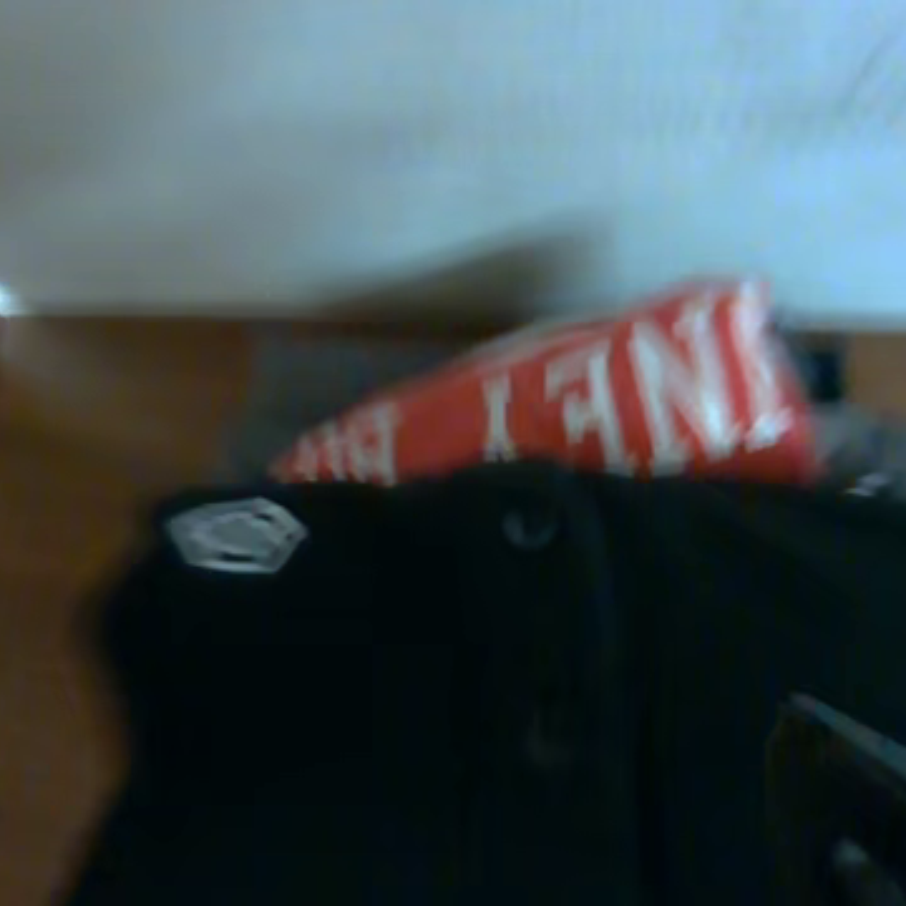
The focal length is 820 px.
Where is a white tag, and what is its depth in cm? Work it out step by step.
Pixel: (235, 537)
Opposite edges: (236, 502), (236, 572)
Size in the image = 572 - 502 = 70 px
Actual size ≈ 1.7 cm
Distance from the camera = focal length × actual size / size in the image = 820 × 1.7 / 70 = 19.9 cm
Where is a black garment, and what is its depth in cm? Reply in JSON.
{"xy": [454, 713], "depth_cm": 16.5}
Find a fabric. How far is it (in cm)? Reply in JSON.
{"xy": [655, 391], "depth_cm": 21.0}
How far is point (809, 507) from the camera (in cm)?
19.9
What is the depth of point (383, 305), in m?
0.39
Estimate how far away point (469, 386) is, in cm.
23.4
